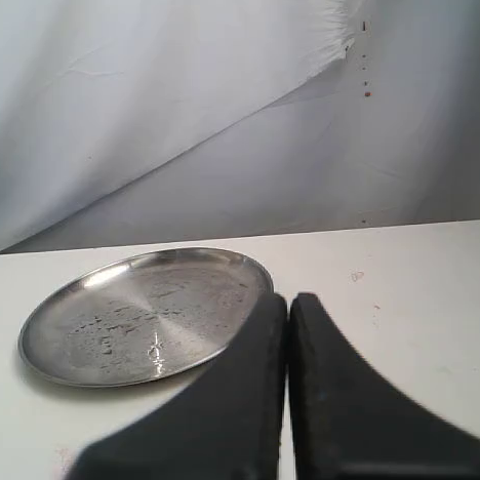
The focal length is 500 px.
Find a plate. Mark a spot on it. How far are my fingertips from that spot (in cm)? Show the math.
Where the fingertips would meet: pixel (287, 356), depth: about 12.0 cm
Plate: pixel (150, 312), depth: about 55.7 cm
Forward = object depth - fingertip depth = 55.7 - 12.0 = 43.7 cm
Right of the fingertips: about -14.5 cm
Down from the fingertips: about 7.4 cm
Total distance = sqrt(forward^2 + right^2 + down^2) = sqrt(43.7^2 + (-14.5)^2 + 7.4^2) = 46.6 cm
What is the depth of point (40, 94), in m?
0.884
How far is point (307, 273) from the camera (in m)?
0.614
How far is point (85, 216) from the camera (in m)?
1.003
